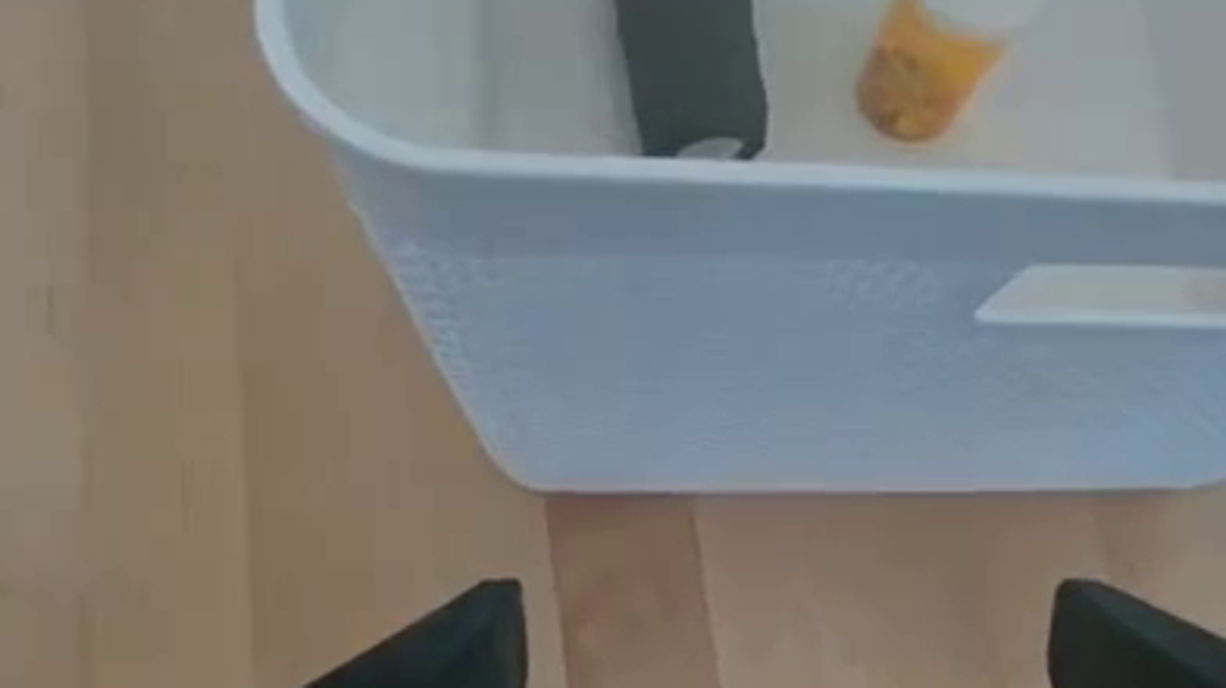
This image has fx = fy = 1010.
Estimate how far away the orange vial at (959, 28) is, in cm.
33.9
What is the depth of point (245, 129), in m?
0.346
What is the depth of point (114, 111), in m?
0.341
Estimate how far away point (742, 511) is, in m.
0.335
